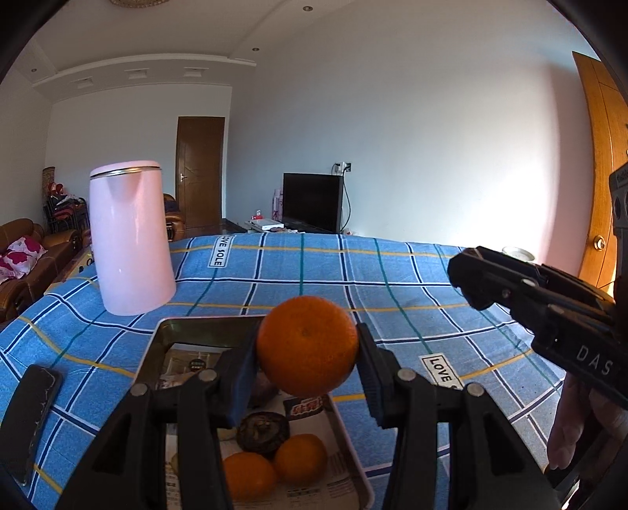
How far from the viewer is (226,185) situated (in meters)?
4.074

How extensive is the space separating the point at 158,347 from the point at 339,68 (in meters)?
2.243

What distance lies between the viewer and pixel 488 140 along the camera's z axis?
859mm

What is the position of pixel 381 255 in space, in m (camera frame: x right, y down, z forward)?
(0.151, -0.027, 0.469)

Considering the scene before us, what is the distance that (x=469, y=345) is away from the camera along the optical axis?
25.9 cm

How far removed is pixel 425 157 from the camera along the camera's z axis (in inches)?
47.43

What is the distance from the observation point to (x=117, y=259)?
0.253 m

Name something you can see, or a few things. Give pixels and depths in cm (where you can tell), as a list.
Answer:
- metal tin tray [164,334]: 21.2 cm
- dark brown fruit [261,430]: 13.6 cm
- pink kettle [131,239]: 25.8 cm
- black phone [29,415]

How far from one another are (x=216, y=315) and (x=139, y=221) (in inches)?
6.64

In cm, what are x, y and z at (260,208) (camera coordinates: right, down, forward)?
(-61.8, -79.8, 306.2)

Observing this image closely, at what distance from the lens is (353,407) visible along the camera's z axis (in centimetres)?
18.6

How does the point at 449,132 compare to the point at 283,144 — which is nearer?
the point at 449,132

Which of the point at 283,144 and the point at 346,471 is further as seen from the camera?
the point at 283,144

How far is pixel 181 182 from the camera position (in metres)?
3.605

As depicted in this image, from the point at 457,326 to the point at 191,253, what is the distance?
1.594 ft

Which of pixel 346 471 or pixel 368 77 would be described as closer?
pixel 346 471

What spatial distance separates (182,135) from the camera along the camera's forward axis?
10.797 feet

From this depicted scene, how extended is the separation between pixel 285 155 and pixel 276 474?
2.662 meters
